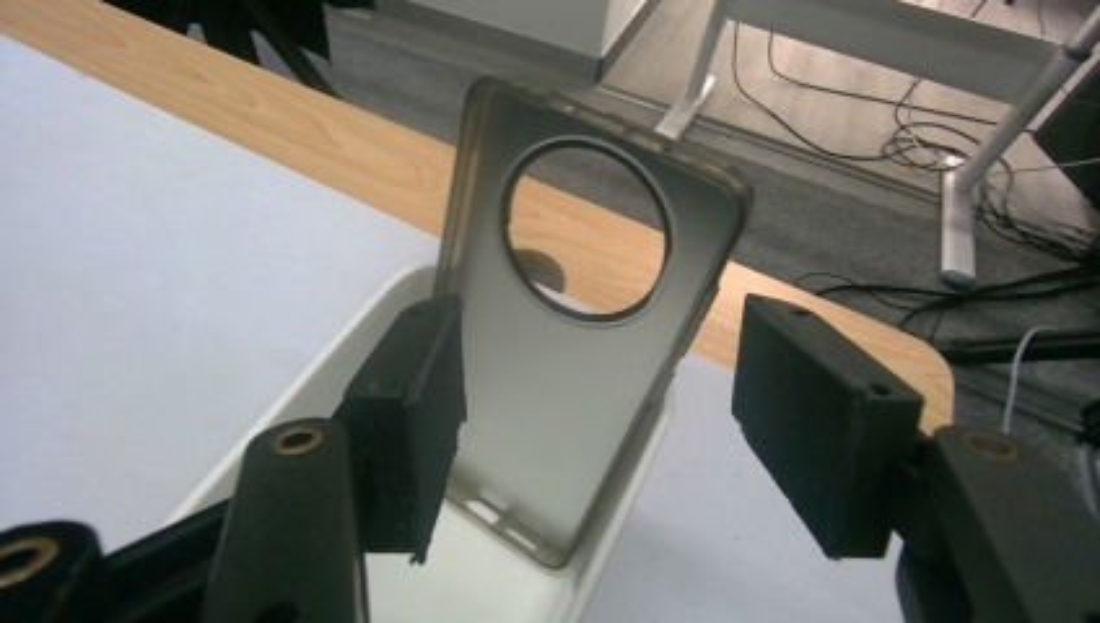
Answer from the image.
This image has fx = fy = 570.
Operator: Would the translucent grey phone case at (x=566, y=369) go between two walls 130 mm apart? Answer yes or no.
Robot: Yes.
Operator: What's the distance from my viewpoint to the translucent grey phone case at (x=566, y=369)?
Robot: 179 mm.
